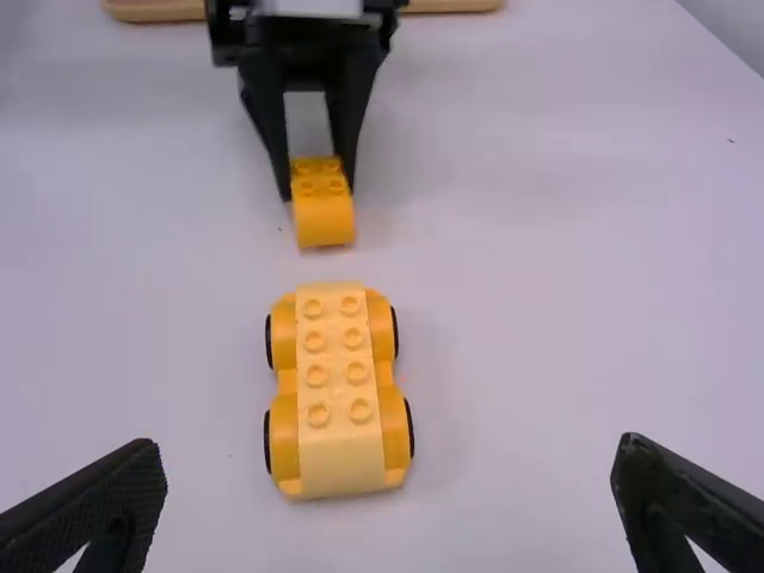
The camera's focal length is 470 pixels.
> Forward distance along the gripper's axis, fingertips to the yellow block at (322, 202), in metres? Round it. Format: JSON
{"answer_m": 0.18}
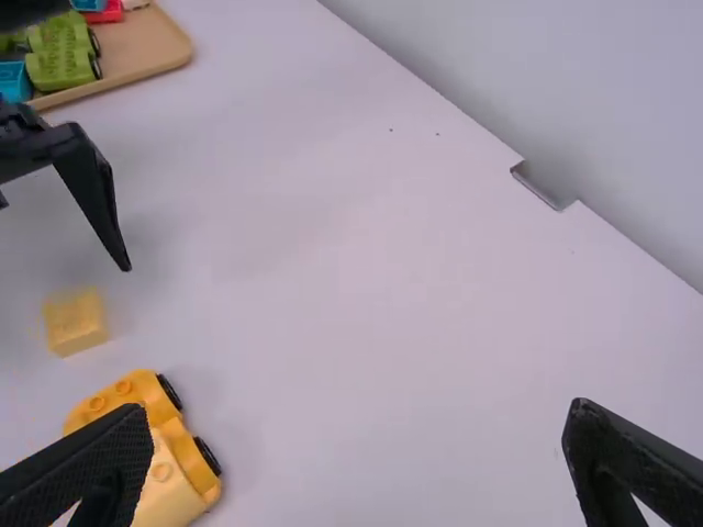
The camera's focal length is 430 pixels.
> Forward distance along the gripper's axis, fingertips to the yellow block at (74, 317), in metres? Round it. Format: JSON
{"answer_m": 0.18}
